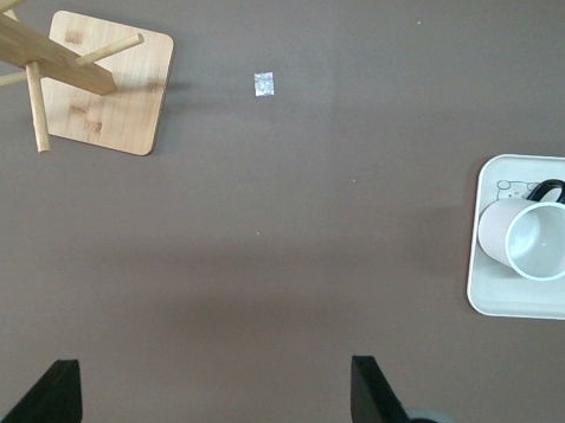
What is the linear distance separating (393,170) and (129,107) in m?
0.360

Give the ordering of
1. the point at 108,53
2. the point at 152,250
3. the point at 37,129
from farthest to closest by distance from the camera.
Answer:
1. the point at 152,250
2. the point at 108,53
3. the point at 37,129

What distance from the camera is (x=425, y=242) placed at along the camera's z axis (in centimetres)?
64.0

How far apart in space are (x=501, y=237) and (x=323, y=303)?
239 millimetres

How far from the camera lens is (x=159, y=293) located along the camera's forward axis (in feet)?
2.053

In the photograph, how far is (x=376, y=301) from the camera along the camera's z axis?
64.6 cm

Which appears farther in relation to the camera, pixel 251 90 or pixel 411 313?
pixel 411 313

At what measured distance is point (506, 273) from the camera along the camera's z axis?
64.9 cm

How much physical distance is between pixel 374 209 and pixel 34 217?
0.462m

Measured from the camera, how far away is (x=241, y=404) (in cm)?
65.4

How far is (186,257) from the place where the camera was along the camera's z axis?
0.621 m

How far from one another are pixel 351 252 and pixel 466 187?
0.177 meters

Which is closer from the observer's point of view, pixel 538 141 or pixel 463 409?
pixel 538 141

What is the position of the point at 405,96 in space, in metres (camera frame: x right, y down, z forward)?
(0.161, -0.152, 0.612)

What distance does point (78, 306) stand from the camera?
621 mm

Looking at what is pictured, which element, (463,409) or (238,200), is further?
(463,409)

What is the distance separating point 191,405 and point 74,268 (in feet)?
0.835

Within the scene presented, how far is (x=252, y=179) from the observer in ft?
2.013

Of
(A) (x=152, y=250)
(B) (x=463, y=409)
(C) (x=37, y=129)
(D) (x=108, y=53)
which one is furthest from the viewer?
(B) (x=463, y=409)

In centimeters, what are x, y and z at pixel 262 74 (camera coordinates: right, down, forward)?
(-2.7, -18.1, 59.7)

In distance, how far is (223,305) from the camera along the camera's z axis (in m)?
0.633

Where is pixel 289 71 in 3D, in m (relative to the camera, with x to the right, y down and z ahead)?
(0.009, -0.184, 0.598)

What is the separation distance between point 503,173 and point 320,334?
1.079 feet
